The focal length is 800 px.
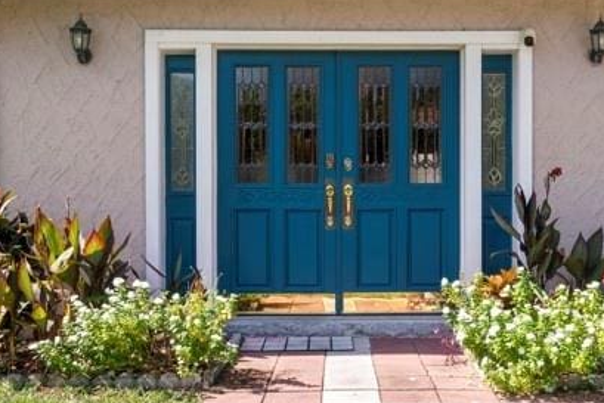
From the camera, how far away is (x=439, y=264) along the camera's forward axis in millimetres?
6391

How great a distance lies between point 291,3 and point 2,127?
2439mm

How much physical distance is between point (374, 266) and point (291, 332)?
0.86 metres

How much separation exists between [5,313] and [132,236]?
1.46 m

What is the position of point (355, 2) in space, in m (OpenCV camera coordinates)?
(0.41, -1.54, 6.17)

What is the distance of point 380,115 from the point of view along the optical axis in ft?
20.9

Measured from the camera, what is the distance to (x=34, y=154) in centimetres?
632

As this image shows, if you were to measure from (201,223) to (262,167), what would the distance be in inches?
25.8

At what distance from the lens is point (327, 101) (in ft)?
20.8

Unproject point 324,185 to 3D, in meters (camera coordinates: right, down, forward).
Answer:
(0.18, -0.13, 6.36)

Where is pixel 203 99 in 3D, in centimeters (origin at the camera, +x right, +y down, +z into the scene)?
(-77, -79, 624)

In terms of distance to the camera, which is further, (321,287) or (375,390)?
(321,287)

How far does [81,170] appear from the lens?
631 cm

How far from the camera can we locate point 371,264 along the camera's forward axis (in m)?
6.41

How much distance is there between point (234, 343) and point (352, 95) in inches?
84.3

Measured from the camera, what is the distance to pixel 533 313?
15.8 ft

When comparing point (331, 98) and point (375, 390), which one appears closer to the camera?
point (375, 390)

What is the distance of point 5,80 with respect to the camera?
6275 mm

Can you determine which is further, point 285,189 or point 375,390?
point 285,189

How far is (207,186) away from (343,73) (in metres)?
1.40

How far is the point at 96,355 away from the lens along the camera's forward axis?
4.71 m
